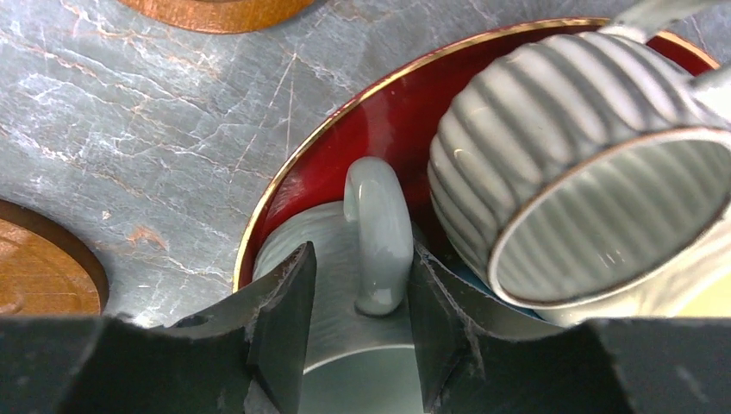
Could a parallel gripper set to 2in close around the pale cup handle at column 374, row 203? Return a boolean. Answer: True
Can u tell how long the pale cup handle at column 374, row 203 is
Use inches. Answer in a sentence. Answer: At its longest, the pale cup handle at column 374, row 203 measures roughly 2.3in.
Depth-wise, the pale cup handle at column 374, row 203 or the cream mug at column 579, row 159: which comes first? Answer in a sentence. Answer: Weighing the pale cup handle at column 374, row 203 against the cream mug at column 579, row 159 for camera distance, the nearer is the cream mug.
